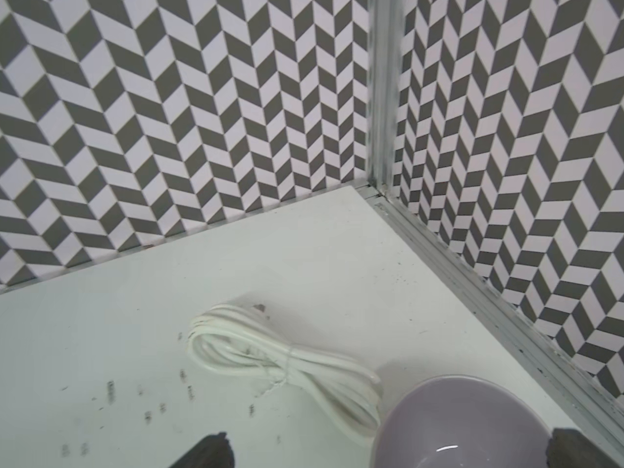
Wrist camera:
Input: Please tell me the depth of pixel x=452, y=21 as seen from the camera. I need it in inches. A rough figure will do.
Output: 14 inches.
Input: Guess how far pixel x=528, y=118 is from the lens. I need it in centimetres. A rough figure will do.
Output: 29 centimetres.
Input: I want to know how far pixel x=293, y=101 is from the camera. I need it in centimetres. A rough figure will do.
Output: 43 centimetres.
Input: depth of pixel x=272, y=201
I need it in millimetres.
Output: 502 millimetres.
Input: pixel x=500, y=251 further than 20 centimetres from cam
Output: Yes.
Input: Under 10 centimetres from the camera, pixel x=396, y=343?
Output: No.
